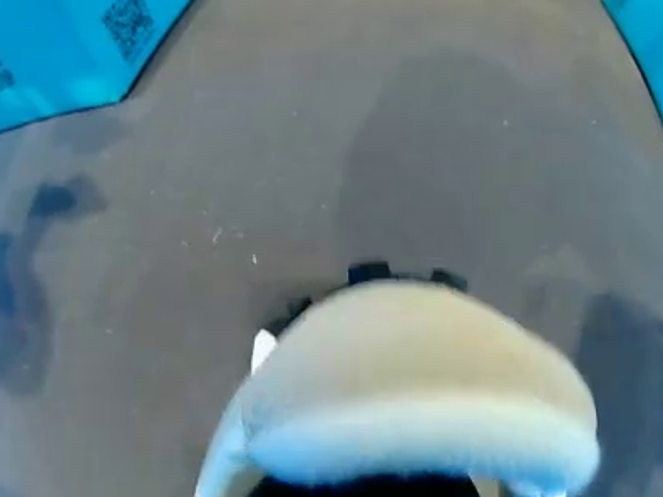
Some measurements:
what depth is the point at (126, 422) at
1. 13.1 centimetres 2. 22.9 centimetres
1
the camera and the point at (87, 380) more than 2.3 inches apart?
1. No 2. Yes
2
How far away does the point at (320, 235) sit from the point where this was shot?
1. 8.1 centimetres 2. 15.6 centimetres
2
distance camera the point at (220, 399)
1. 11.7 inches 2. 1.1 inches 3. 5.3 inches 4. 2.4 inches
3
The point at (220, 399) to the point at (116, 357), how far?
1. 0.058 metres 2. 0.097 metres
1
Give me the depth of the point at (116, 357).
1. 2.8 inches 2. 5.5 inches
2
